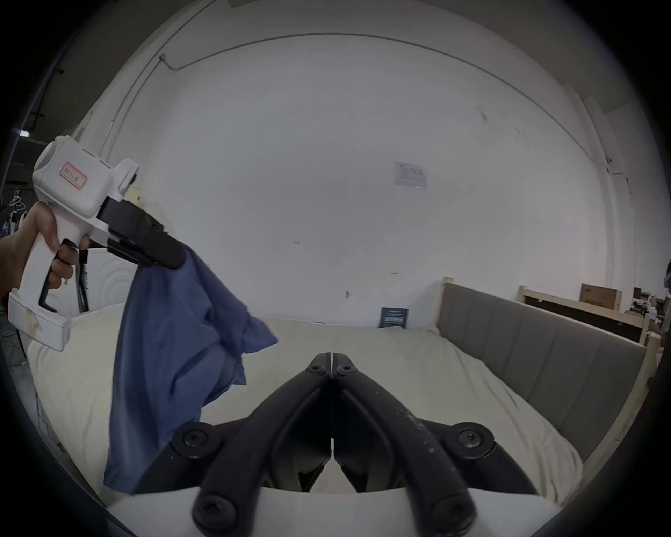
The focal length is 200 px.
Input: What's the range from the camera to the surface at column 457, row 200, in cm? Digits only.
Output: 114.4
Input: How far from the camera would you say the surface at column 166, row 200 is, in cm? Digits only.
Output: 118.3
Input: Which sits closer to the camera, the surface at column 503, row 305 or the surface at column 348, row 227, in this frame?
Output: surface at column 503, row 305
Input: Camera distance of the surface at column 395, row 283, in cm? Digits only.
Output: 119.1
